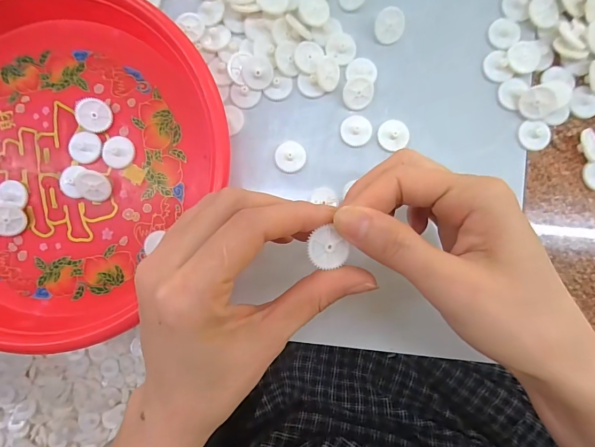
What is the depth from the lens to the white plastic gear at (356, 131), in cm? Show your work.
Edges: (339, 131), (372, 131)
Physical span across the line of sight ≈ 2.3 cm
Span in the image = 372 − 339 = 33 px
Focal length ≈ 350 px
Distance = focal length × physical span ÷ span in the image = 350 × 2.3 ÷ 33 = 24.4 cm
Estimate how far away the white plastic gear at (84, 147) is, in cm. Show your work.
Edges: (68, 147), (101, 147)
Physical span across the line of sight ≈ 2.3 cm
Span in the image = 101 − 68 = 33 px
Distance = focal length × physical span ÷ span in the image = 350 × 2.3 ÷ 33 = 24.4 cm
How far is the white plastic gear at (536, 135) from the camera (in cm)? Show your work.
Edges: (517, 135), (551, 135)
Physical span across the line of sight ≈ 2.3 cm
Span in the image = 551 − 517 = 34 px
Distance = focal length × physical span ÷ span in the image = 350 × 2.3 ÷ 34 = 23.7 cm
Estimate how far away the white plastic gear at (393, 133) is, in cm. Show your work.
Edges: (393, 119), (393, 152)
Physical span across the line of sight ≈ 2.3 cm
Span in the image = 152 − 119 = 33 px
Distance = focal length × physical span ÷ span in the image = 350 × 2.3 ÷ 33 = 24.4 cm
